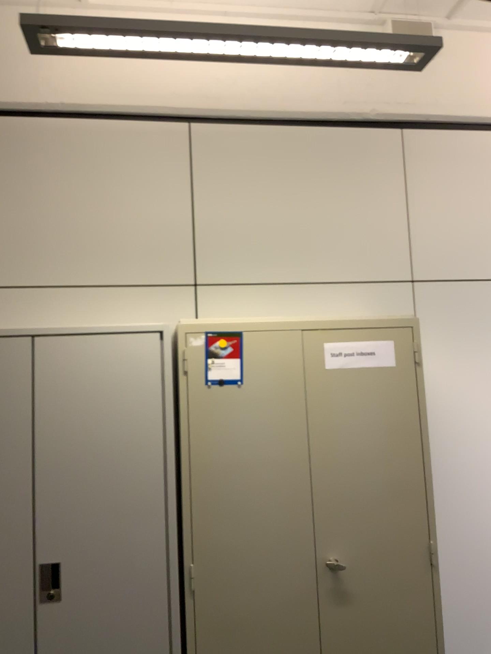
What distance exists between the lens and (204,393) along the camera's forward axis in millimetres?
2109

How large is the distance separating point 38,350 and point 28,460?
0.39 metres

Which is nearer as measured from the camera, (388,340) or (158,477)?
(158,477)

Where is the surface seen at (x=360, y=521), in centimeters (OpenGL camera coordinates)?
(45, -79, -214)

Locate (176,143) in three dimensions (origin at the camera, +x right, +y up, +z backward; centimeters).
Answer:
(-34, 88, -273)

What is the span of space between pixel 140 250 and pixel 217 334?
0.74 m

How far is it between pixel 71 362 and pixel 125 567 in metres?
0.76

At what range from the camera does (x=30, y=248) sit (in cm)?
256

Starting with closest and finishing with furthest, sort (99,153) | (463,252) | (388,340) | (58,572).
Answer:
(58,572), (388,340), (99,153), (463,252)

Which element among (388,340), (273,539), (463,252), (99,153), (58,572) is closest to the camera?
(58,572)

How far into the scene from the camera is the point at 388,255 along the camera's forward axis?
284 centimetres

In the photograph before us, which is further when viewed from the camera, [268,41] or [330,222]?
[330,222]

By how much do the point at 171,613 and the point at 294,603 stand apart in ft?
1.51

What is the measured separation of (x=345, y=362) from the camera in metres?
2.21

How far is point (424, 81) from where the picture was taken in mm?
2949

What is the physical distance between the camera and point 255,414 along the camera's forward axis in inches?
83.9

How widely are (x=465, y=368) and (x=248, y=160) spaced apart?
5.04 ft

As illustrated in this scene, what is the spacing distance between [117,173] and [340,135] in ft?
3.82

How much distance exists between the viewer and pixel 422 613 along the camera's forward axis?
2129 millimetres

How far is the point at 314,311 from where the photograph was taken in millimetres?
2648

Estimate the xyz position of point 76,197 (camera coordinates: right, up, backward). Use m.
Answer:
(-0.80, 0.59, -2.62)

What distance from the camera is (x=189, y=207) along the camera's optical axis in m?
2.70

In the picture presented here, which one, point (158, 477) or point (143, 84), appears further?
point (143, 84)
